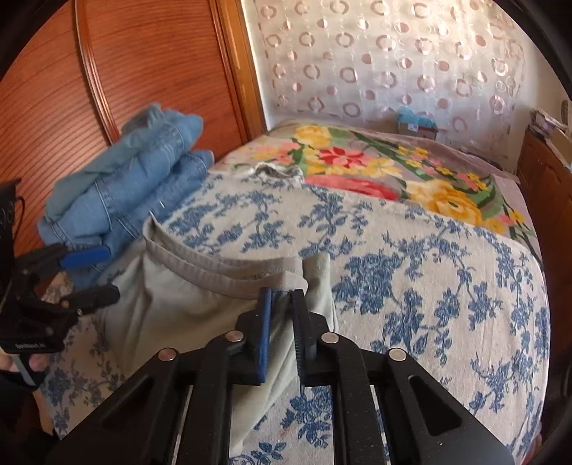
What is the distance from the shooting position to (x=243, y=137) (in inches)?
47.45

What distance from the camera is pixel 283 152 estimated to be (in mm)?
951

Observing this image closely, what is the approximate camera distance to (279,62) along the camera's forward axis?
1535 mm

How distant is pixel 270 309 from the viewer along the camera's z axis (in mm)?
102

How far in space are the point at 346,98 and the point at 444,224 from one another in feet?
5.925

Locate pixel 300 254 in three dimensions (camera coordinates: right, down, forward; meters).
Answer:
(0.020, 0.016, 0.206)

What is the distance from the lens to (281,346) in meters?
0.112

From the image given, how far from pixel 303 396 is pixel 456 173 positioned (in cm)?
104.6

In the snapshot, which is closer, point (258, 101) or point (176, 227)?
point (176, 227)

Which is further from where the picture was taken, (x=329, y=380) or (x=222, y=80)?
(x=222, y=80)

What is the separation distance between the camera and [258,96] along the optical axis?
185.6 cm

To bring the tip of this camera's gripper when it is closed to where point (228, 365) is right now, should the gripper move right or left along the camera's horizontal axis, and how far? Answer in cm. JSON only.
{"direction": "left", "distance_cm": 1.8}

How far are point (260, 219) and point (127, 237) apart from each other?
0.599ft

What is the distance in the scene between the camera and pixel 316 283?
143mm

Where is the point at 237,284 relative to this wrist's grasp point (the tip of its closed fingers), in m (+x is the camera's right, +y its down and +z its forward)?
(-0.031, -0.003, 0.023)

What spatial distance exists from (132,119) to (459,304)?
1.576 feet

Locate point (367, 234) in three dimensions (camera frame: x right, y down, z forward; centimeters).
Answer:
(8.7, -0.2, 20.9)

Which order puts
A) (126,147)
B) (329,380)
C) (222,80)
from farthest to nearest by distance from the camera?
(222,80) > (126,147) > (329,380)

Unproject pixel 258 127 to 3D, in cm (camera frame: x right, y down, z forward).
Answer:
(-21.5, -111.0, 202.1)

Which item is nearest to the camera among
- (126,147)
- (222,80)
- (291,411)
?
(291,411)

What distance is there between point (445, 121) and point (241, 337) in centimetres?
195.3

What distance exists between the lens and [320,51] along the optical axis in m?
1.306

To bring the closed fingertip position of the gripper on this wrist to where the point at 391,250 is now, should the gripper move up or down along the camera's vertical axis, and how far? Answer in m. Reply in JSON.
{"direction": "up", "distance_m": 0.024}

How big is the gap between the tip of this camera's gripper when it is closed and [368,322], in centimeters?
7.4

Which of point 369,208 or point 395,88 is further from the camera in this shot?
point 395,88

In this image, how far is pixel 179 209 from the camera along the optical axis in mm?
298

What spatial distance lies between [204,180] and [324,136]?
34.86 inches
